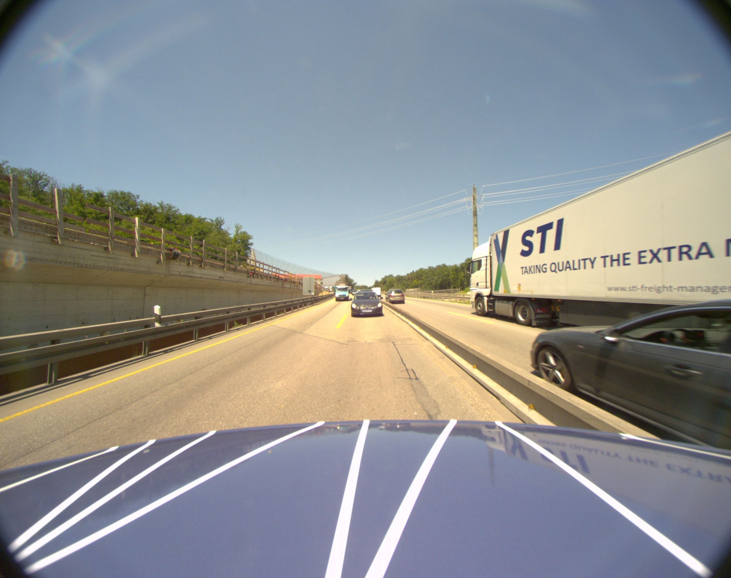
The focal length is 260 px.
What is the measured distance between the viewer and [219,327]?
9603 millimetres

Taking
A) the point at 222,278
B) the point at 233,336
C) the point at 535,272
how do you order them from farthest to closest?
the point at 222,278 → the point at 233,336 → the point at 535,272

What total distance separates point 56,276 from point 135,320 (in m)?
4.20

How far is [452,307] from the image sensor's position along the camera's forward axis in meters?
21.5

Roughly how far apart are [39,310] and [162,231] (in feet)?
16.9

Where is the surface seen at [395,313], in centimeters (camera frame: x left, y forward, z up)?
(-174, 1571, -135)

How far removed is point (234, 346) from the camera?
8096 millimetres

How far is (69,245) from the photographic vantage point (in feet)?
27.4

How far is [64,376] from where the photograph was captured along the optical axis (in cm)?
547

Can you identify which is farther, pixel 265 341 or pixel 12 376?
pixel 265 341

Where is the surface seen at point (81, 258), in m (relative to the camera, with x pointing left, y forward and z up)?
(9.74, 8.77, 1.15)

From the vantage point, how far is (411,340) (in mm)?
8406

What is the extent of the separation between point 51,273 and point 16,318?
163cm

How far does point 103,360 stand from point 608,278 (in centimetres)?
1245

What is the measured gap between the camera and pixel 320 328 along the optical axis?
11.3m

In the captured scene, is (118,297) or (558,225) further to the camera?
(118,297)

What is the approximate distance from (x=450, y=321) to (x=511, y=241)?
479 cm

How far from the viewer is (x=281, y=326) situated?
12.6m

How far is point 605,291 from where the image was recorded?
632cm

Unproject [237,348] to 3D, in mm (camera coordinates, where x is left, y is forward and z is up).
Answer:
(3920, 7789, -1724)

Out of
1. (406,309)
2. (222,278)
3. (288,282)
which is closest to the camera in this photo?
(222,278)

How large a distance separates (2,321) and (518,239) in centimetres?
1693

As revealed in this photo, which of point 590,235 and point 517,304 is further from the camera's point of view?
point 517,304
